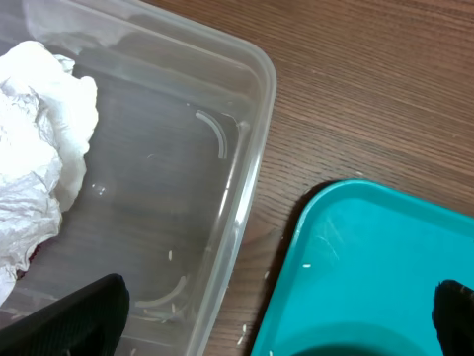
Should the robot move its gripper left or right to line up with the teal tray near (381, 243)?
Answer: Right.
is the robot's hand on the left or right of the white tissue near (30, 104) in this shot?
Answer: Right.
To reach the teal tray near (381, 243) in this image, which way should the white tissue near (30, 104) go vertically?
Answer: Down.
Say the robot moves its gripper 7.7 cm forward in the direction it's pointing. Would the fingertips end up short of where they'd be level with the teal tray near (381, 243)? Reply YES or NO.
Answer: YES.
